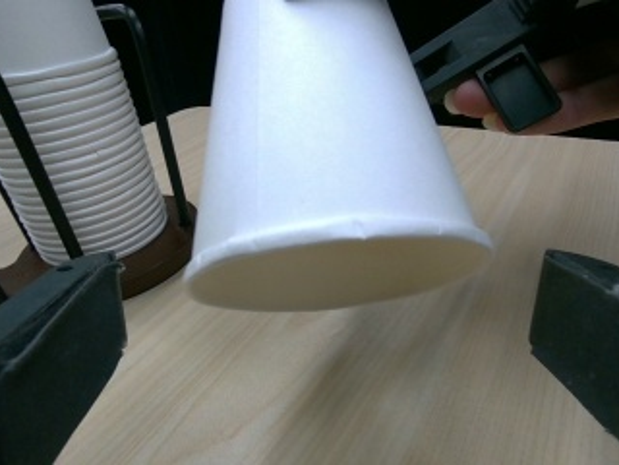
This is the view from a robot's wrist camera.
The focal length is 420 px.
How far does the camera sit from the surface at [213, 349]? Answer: 18.0 centimeters
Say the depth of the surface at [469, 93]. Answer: 16.6 centimeters
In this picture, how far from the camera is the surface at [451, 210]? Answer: 9.0 centimeters
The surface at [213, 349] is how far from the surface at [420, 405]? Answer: 8.7 centimeters
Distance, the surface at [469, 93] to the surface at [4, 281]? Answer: 24.3 centimeters
